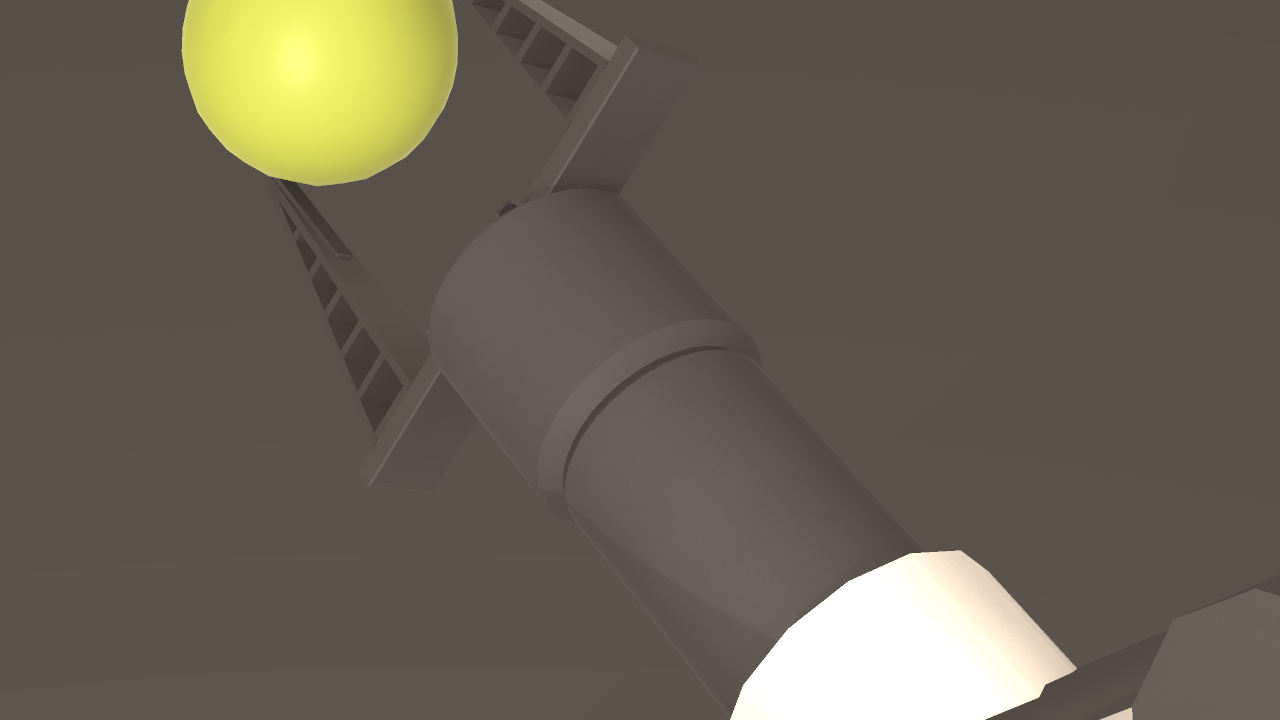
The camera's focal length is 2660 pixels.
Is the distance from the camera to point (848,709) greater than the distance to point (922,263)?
no

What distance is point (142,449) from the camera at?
213 centimeters

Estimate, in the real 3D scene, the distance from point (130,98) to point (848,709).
213 centimeters

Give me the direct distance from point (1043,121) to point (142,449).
93 centimeters

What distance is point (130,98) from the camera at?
255 centimeters

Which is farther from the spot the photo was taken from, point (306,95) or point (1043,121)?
point (1043,121)

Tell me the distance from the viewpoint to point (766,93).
257 centimeters

